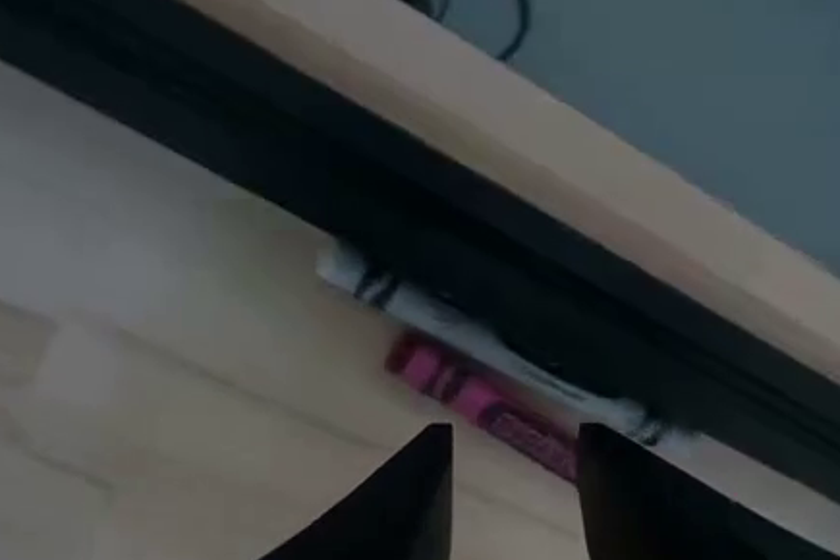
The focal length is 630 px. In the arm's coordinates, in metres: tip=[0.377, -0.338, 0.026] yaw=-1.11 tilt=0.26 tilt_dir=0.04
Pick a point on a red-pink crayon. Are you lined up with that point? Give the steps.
Red-pink crayon: pixel (485, 400)
Where the gripper would land: (505, 414)
Error right in the picture ~ -0.004 m
Error up in the picture ~ 0.003 m
Picture right, in the arm's axes = (cos(yaw), sin(yaw)) = (cos(-1.11), sin(-1.11)) = (0.445, -0.896)
Picture up, in the arm's axes = (-sin(yaw), cos(yaw)) = (0.896, 0.445)
Move = error right * picture right + error up * picture up = -0.004 * (0.445, -0.896) + 0.003 * (0.896, 0.445) = (0.001, 0.005) m
Goal = tip + move = (0.377, -0.338) + (0.001, 0.005) = (0.378, -0.333) m
Length of the move = sqrt(0.001**2 + 0.005**2) = 0.005 m
Lined up (within 0.02 m)? 0.005 < 0.02, so yes
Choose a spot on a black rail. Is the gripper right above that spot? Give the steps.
Black rail: pixel (416, 196)
Where the gripper would land: (505, 414)
Error right in the picture ~ -0.018 m
Error up in the picture ~ 0.042 m
Picture right, in the arm's axes = (cos(yaw), sin(yaw)) = (cos(-1.11), sin(-1.11)) = (0.445, -0.896)
Picture up, in the arm's axes = (-sin(yaw), cos(yaw)) = (0.896, 0.445)
Move = error right * picture right + error up * picture up = -0.018 * (0.445, -0.896) + 0.042 * (0.896, 0.445) = (0.030, 0.035) m
Goal = tip + move = (0.377, -0.338) + (0.030, 0.035) = (0.407, -0.303) m
Length of the move = sqrt(0.030**2 + 0.035**2) = 0.046 m
Lined up (within 0.02 m)? 0.046 >= 0.02, so no
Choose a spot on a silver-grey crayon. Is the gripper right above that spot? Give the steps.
Silver-grey crayon: pixel (476, 340)
Where the gripper would land: (505, 414)
Error right in the picture ~ -0.007 m
Error up in the picture ~ 0.016 m
Picture right, in the arm's axes = (cos(yaw), sin(yaw)) = (cos(-1.11), sin(-1.11)) = (0.445, -0.896)
Picture up, in the arm's axes = (-sin(yaw), cos(yaw)) = (0.896, 0.445)
Move = error right * picture right + error up * picture up = -0.007 * (0.445, -0.896) + 0.016 * (0.896, 0.445) = (0.011, 0.013) m
Goal = tip + move = (0.377, -0.338) + (0.011, 0.013) = (0.388, -0.325) m
Length of the move = sqrt(0.011**2 + 0.013**2) = 0.017 m
Lined up (within 0.02 m)? 0.017 < 0.02, so yes
